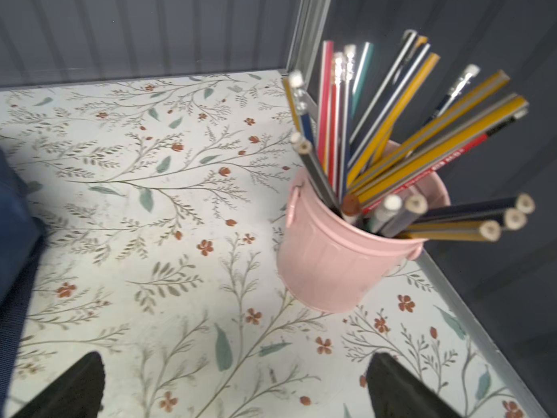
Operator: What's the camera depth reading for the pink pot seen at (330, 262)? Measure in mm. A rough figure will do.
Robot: 196 millimeters
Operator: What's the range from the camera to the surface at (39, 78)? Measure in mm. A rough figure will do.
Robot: 395 millimeters
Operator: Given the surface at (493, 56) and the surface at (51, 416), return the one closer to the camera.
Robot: The surface at (51, 416)
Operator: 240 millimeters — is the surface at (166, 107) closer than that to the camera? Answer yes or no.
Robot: No
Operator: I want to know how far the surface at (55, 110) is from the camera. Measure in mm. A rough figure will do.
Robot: 344 millimeters
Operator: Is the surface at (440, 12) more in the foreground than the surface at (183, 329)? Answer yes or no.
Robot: No
